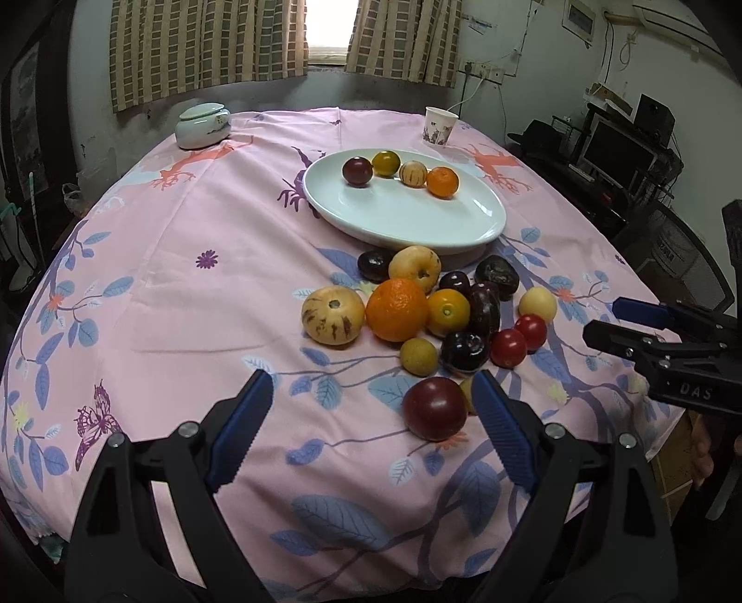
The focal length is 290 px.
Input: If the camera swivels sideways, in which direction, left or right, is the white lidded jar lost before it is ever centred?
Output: right
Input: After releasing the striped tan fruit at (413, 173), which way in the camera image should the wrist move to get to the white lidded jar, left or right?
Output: left
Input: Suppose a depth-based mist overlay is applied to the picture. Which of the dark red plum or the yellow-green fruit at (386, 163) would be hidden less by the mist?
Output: the dark red plum
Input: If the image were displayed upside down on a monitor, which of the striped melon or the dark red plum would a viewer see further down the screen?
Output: the striped melon
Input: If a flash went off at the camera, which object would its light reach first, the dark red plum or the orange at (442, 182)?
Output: the dark red plum
